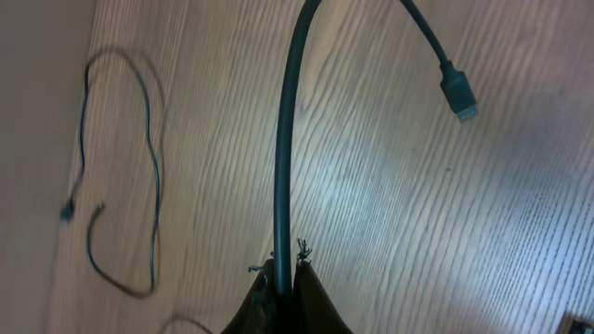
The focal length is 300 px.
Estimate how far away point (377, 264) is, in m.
0.384
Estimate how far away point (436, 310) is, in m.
0.368
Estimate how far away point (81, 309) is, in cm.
52.8
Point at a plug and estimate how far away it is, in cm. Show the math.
Position in the image: (455, 83)
Opposite edges: (445, 63), (470, 118)
Apparent size = √((470 − 445)² + (118 − 63)²) = 60 px
Physical size ≈ 7.0 cm
Distance from the camera = focal length × physical size ÷ apparent size = 300 × 7.0 ÷ 60 = 35.0 cm
